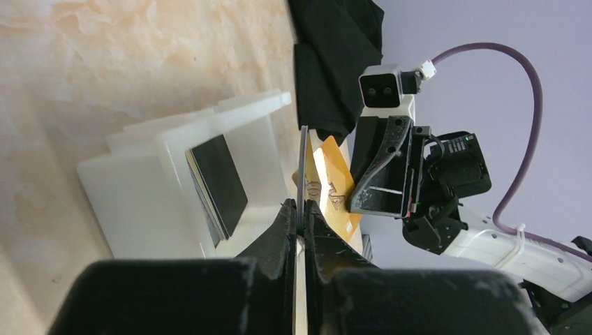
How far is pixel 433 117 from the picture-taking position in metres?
0.72

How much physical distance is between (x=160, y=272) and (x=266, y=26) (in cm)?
40.0

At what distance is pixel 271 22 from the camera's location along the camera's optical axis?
1.317 feet

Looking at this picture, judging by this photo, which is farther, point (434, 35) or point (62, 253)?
point (434, 35)

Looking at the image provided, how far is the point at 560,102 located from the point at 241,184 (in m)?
0.70

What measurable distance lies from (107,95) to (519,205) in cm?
84.9

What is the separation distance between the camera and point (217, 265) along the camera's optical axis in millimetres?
33

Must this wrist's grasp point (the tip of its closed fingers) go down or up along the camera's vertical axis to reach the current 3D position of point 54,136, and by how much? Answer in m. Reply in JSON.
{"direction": "up", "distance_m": 0.035}

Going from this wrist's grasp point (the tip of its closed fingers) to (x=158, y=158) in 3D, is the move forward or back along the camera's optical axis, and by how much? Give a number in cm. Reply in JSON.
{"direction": "back", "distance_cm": 2.7}

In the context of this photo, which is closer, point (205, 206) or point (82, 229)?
point (82, 229)

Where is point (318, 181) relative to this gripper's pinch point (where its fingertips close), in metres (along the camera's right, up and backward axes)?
(0.012, 0.010, -0.061)

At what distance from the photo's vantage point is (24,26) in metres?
0.14

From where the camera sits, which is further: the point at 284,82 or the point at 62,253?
the point at 284,82

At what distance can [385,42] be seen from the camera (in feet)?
2.28

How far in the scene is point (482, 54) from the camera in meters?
0.64

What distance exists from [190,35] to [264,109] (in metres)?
0.11

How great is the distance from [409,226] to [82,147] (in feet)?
1.17

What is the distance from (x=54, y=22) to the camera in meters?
0.16

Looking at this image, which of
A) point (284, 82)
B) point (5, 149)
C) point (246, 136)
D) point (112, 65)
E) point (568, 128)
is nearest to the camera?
point (5, 149)

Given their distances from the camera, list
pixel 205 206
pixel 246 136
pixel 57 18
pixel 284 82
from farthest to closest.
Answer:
pixel 284 82 > pixel 246 136 > pixel 205 206 > pixel 57 18

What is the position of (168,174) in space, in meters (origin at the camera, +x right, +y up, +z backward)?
(-0.054, -0.003, -0.124)

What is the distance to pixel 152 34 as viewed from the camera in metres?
0.21

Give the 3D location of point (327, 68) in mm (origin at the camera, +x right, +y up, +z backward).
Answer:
(43, 159, -486)

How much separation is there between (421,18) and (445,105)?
20.1 cm

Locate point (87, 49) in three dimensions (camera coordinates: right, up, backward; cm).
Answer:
(-12.3, 6.8, -17.2)

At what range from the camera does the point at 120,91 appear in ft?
0.62

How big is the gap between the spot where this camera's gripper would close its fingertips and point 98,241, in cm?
11.9
